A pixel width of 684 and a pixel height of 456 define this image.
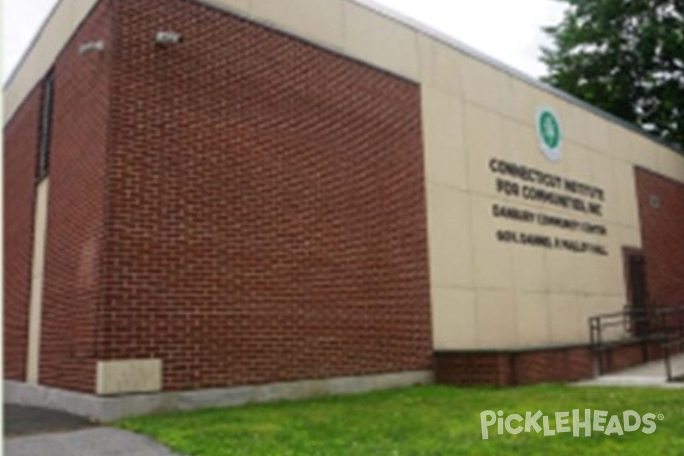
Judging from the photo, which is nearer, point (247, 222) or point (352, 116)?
point (247, 222)

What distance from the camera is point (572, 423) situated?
268 inches

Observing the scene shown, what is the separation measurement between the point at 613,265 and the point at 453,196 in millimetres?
6726

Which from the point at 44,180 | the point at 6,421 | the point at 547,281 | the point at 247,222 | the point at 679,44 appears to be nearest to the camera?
the point at 6,421

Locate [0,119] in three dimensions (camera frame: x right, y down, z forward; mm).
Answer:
(-714, -228, 1422)

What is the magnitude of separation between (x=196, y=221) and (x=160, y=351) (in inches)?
68.0

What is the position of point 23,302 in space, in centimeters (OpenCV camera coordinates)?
(-538, 125, 1149)

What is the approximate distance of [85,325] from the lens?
8446mm

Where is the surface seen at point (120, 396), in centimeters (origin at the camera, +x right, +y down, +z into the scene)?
(-255, 194, 783)

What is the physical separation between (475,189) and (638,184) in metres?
8.10

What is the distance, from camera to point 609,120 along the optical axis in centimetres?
1872

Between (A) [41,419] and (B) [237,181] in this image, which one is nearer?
(A) [41,419]

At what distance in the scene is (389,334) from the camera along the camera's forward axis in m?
11.2

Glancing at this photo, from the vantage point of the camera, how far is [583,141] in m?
17.4

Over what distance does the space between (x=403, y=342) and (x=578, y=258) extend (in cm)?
674

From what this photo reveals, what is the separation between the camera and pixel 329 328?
33.7 feet

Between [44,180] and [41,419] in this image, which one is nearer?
[41,419]

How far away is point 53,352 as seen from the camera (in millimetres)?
9726

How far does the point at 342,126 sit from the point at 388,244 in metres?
2.14

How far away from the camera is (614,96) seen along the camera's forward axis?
29.5 meters

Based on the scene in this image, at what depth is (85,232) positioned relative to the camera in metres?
8.92

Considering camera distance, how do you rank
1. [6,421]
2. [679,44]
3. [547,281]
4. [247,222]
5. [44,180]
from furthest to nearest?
[679,44] > [547,281] > [44,180] > [247,222] > [6,421]

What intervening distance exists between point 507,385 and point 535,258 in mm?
4590
